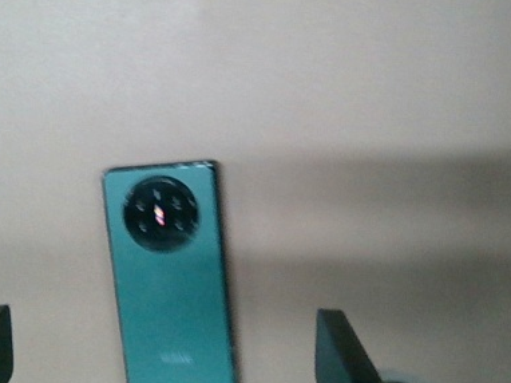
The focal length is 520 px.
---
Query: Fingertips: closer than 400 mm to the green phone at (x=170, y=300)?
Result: yes
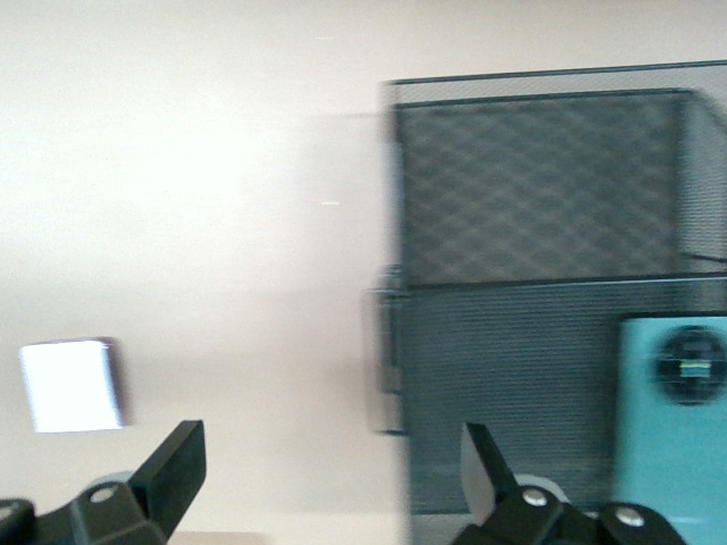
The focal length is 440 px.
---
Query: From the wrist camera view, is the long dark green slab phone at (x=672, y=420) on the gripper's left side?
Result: no
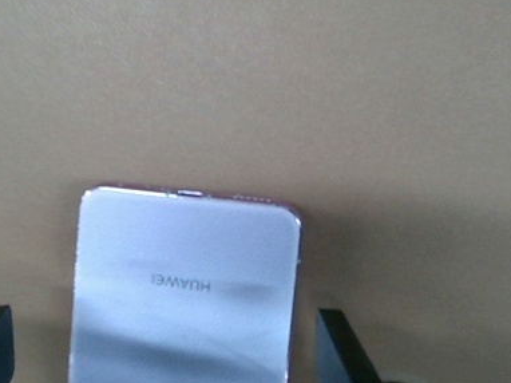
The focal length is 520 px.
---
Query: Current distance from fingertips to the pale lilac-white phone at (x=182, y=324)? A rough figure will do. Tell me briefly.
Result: I estimate 9 mm.
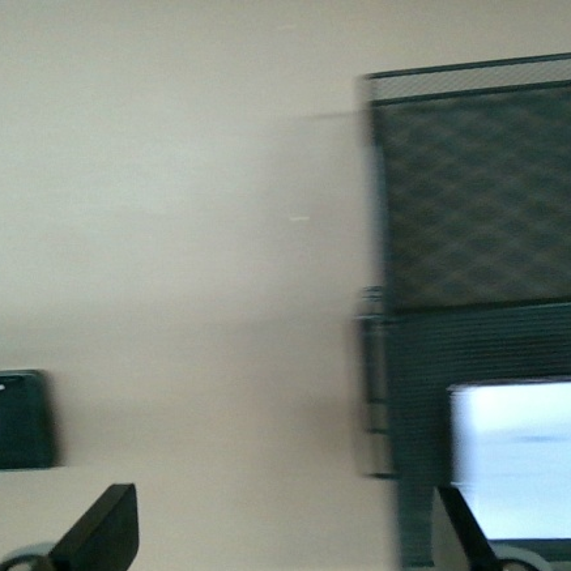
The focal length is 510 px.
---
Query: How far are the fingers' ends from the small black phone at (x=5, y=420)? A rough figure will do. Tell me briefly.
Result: Approximately 354 mm.
